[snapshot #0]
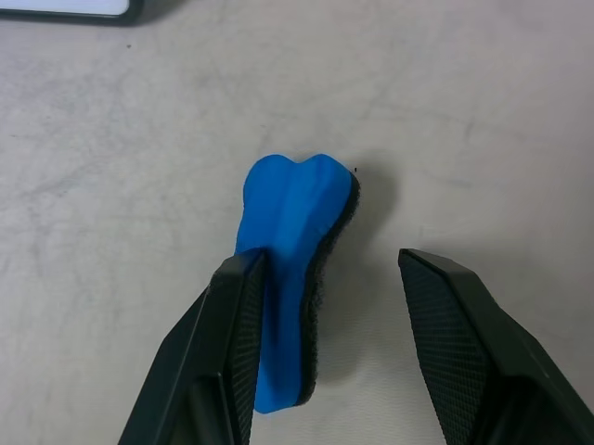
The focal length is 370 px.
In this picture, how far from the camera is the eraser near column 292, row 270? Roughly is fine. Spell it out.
ninety-nine millimetres
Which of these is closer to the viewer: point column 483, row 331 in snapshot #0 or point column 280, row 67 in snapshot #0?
point column 483, row 331 in snapshot #0
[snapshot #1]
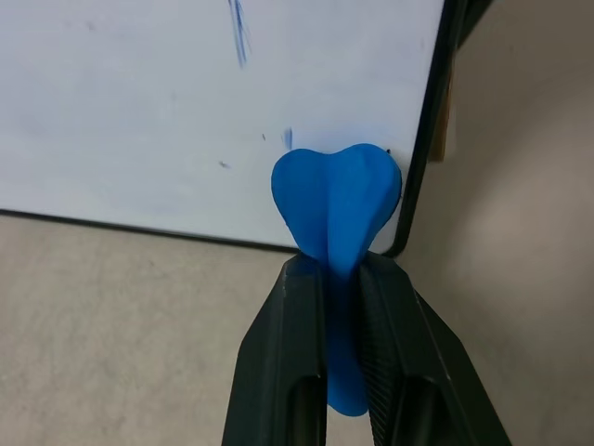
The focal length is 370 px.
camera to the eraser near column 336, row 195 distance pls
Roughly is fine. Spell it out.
ninety-two millimetres
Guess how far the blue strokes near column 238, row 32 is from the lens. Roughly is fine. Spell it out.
ninety-two millimetres
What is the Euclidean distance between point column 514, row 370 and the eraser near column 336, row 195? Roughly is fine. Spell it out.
ninety-one millimetres
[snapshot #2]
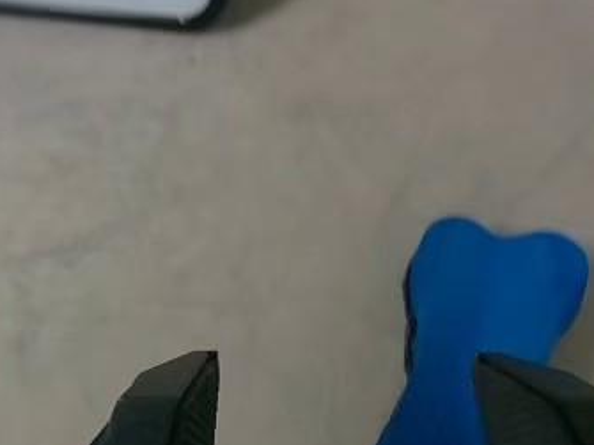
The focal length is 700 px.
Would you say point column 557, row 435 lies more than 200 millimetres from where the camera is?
no
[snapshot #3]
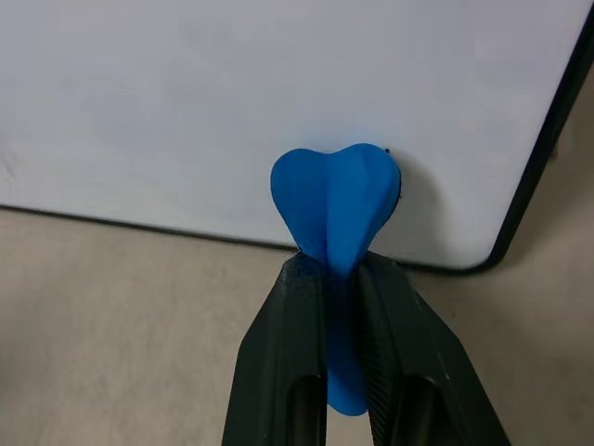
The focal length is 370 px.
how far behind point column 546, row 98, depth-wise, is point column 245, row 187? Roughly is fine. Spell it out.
forty-four millimetres
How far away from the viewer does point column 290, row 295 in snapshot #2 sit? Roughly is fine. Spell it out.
one hundred sixty-seven millimetres
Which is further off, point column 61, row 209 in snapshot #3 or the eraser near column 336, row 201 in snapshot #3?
point column 61, row 209 in snapshot #3
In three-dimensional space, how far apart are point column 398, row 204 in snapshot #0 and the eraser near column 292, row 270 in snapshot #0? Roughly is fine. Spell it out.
forty-six millimetres
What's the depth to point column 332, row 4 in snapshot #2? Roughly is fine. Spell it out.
one hundred ninety-five millimetres
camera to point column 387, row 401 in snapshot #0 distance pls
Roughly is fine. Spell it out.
one hundred nine millimetres
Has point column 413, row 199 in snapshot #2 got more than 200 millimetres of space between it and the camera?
no
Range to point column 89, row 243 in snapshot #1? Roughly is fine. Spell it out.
one hundred fifty-nine millimetres
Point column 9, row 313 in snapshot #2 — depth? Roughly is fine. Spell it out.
one hundred seventy millimetres
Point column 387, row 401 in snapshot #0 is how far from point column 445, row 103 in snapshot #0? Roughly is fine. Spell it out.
ninety-nine millimetres
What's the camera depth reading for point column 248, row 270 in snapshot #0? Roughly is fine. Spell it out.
eighty-three millimetres
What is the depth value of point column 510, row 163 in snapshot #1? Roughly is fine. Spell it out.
one hundred forty-eight millimetres
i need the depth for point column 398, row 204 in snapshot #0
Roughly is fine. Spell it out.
one hundred twenty-one millimetres
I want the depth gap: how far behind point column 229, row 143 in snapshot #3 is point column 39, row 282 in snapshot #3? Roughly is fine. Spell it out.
fifty-three millimetres
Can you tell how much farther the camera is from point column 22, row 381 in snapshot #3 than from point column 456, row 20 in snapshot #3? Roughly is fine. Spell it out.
seventy-five millimetres
